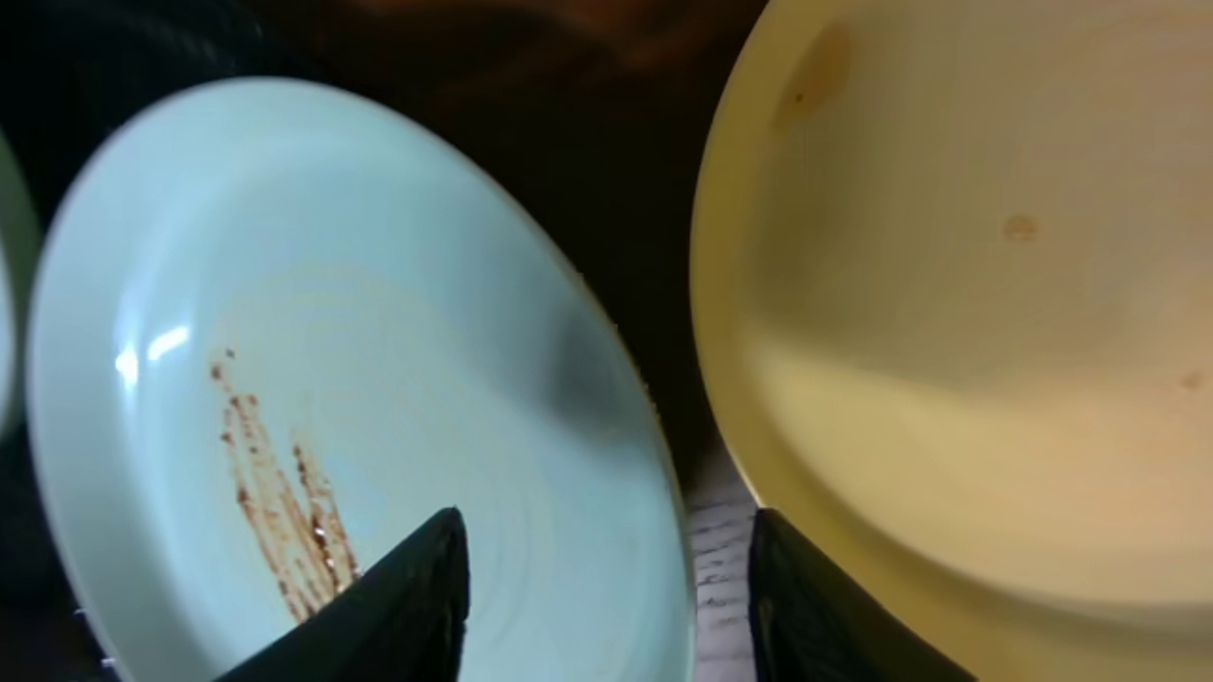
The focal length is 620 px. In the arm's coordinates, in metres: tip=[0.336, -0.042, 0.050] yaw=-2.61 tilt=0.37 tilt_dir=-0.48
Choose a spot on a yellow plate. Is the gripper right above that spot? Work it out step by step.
Yellow plate: at (980, 283)
Where the gripper would land: (638, 477)
Gap right in the image ≈ 0.072 m
Gap up in the image ≈ 0.042 m
Image right, in the arm's axes = (cos(yaw), sin(yaw)) = (cos(-2.61), sin(-2.61)) = (-0.862, -0.507)
Image up, in the arm's axes = (-sin(yaw), cos(yaw)) = (0.507, -0.862)
Move = gap right × image right + gap up × image up = 0.072 × (-0.862, -0.507) + 0.042 × (0.507, -0.862) = (-0.041, -0.073) m
New position = tip + move = (0.336, -0.042) + (-0.041, -0.073) = (0.295, -0.115) m
Length of the move = √((-0.041)² + (-0.073)²) = 0.084 m
Lined up (within 0.02 m)? 0.084 ≥ 0.02, so no
